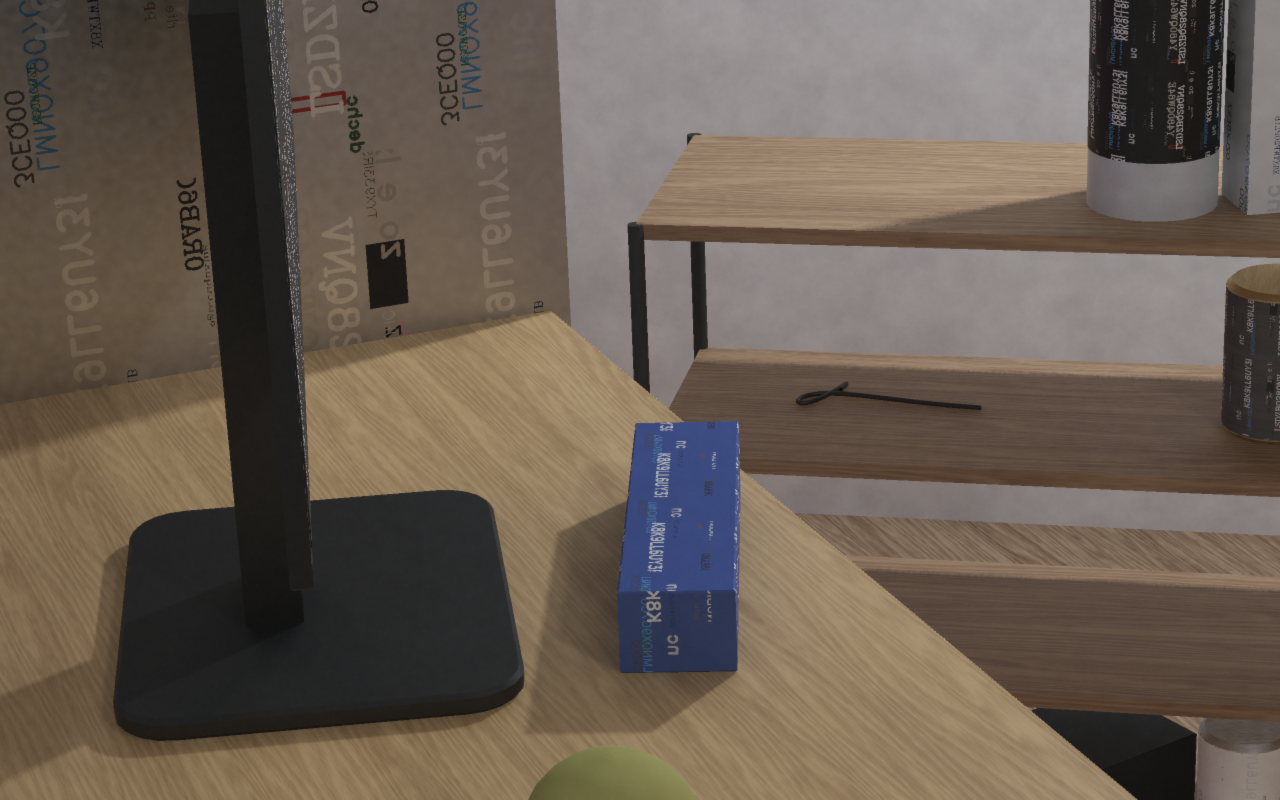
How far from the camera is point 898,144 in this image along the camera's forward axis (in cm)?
214.1

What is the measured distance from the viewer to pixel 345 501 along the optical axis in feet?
4.56

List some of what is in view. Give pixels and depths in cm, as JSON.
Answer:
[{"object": "box", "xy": [681, 550], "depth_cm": 125.4}]

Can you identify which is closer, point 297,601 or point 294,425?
point 294,425

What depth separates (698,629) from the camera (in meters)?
1.22

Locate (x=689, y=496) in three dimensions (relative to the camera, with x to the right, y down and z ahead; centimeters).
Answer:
(2.2, 4.3, 130.9)

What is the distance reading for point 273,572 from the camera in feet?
4.12

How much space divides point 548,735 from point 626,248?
2418 millimetres

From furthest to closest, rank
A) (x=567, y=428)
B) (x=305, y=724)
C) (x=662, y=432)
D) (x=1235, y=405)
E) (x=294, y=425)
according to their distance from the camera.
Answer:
1. (x=1235, y=405)
2. (x=567, y=428)
3. (x=662, y=432)
4. (x=305, y=724)
5. (x=294, y=425)

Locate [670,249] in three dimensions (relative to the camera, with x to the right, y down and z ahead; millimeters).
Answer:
(37, -184, 3567)

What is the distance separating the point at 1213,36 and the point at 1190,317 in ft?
5.18

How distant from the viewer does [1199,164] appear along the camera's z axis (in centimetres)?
194.3

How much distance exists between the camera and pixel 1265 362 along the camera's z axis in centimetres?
199.7

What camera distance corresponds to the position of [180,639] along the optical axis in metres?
1.25

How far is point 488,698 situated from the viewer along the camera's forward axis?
119.9 cm

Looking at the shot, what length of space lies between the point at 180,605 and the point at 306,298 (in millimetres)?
349

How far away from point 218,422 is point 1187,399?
85.0 centimetres
